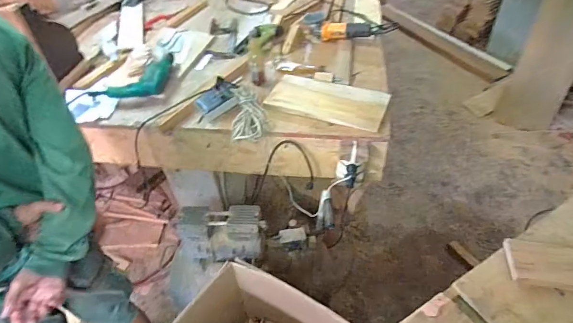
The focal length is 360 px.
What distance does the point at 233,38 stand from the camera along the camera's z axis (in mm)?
1704

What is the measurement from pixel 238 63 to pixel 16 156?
2.877ft

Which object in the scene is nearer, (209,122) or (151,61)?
(209,122)

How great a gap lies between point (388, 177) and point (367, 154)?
3.181ft

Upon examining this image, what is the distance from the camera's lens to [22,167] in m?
0.73

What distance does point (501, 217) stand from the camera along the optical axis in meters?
2.02

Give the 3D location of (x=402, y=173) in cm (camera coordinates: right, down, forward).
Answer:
(65.7, 7.1, 206.3)

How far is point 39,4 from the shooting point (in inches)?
78.23

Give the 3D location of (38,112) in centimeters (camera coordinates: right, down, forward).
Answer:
(-48.9, -9.6, 72.7)

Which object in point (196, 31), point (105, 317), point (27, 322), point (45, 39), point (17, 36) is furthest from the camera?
point (196, 31)

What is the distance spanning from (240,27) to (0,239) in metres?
1.37

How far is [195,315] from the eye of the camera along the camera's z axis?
1023 mm

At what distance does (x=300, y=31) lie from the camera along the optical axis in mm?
1664

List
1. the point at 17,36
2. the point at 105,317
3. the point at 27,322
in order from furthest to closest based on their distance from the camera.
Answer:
the point at 105,317
the point at 27,322
the point at 17,36

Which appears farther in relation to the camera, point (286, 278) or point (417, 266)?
point (417, 266)

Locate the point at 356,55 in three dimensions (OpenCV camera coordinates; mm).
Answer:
(291, -441, 1537)

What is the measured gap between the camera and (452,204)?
86.15 inches

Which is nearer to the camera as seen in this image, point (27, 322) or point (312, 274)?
point (27, 322)

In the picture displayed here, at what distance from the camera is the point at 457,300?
0.74 metres

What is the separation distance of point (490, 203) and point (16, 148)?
2.17m

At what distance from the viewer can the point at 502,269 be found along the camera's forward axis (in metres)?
0.75

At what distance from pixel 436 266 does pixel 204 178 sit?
3.895ft

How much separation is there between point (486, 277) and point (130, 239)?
1.76m
